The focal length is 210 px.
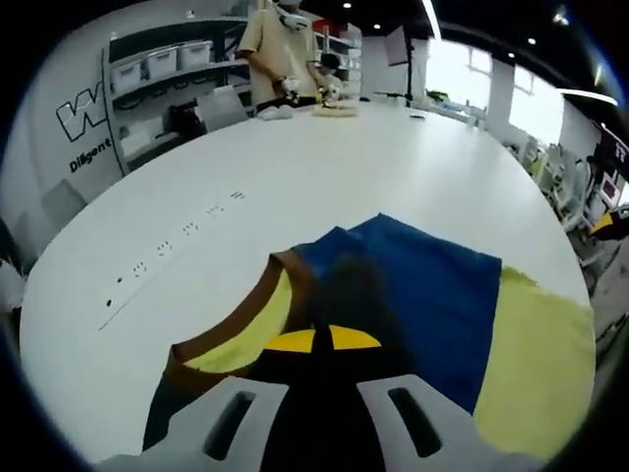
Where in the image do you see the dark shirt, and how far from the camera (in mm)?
(412, 285), 154 mm

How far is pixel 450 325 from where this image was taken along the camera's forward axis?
12.3cm

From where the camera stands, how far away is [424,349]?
11.3cm

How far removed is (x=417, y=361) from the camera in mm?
108

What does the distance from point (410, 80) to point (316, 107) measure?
1335 millimetres

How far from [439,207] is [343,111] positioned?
697 mm

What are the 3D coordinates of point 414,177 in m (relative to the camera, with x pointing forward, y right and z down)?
(0.311, 0.158, -0.097)

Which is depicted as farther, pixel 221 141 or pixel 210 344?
pixel 221 141

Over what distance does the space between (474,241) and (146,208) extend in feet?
1.625

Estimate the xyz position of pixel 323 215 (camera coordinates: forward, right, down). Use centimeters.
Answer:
(23.5, 0.5, -2.2)

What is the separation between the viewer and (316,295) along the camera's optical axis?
0.499ft

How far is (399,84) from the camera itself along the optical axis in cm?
342.6

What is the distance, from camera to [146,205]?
284 mm

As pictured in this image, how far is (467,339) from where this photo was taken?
0.112m

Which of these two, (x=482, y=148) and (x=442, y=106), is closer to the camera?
(x=482, y=148)

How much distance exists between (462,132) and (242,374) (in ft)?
3.794

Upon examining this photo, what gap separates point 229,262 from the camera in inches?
7.28

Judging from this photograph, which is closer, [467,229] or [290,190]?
[467,229]
